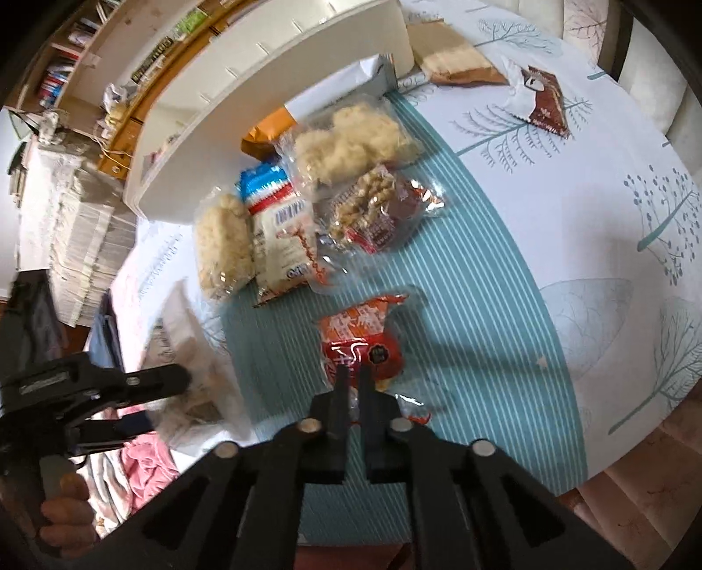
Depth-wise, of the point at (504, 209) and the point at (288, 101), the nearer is the point at (504, 209).
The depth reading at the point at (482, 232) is 141 millimeters.
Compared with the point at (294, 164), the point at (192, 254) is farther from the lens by 94 millimeters.
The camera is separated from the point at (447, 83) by 150 millimeters.
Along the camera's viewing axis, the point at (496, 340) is 133 millimeters out.
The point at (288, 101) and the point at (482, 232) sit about 171 millimeters from each other.
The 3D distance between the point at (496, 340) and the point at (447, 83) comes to 195 millimeters.
